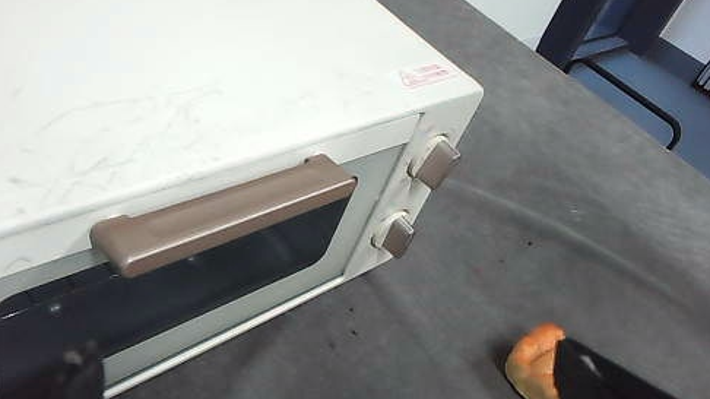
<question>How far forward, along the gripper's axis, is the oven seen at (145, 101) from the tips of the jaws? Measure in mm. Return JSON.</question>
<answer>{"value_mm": 218}</answer>
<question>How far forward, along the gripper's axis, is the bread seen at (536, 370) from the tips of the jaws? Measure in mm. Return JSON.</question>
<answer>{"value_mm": 335}</answer>
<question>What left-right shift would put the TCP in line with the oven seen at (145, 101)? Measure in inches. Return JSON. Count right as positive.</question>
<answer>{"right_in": -3.6}</answer>
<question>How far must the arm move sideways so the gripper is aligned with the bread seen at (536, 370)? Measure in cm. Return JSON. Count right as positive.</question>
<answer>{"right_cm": 15.9}</answer>
